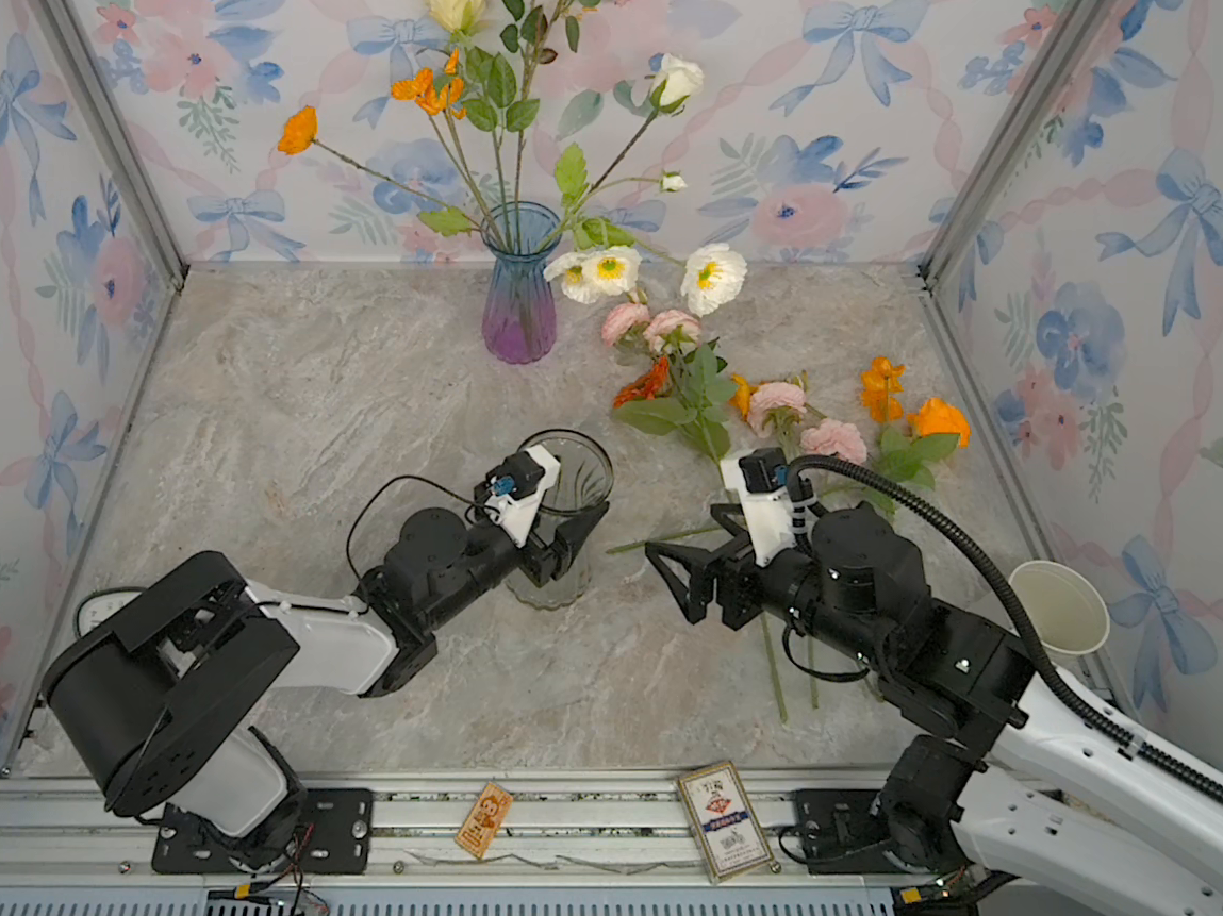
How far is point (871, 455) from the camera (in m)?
1.001
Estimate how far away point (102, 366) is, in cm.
107.3
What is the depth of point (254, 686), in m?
0.457
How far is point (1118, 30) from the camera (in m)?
0.904
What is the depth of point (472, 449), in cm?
102.8
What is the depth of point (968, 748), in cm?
55.2
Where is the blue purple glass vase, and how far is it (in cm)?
(521, 305), 105.1 cm
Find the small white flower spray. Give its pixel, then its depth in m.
(607, 257), 0.684 m
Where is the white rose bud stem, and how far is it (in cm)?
(676, 80), 83.6 cm
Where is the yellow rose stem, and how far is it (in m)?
(458, 3), 0.892 m
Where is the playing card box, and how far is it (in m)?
(728, 835), 0.740 m
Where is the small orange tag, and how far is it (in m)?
(489, 811), 0.759 m
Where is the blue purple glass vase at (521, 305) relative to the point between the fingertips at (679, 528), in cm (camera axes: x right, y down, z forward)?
-14.7, -22.8, 29.5
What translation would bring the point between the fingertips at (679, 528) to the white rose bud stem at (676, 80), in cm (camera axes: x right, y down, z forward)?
1.4, -45.3, 8.0
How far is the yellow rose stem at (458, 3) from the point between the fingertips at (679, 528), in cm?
61.5
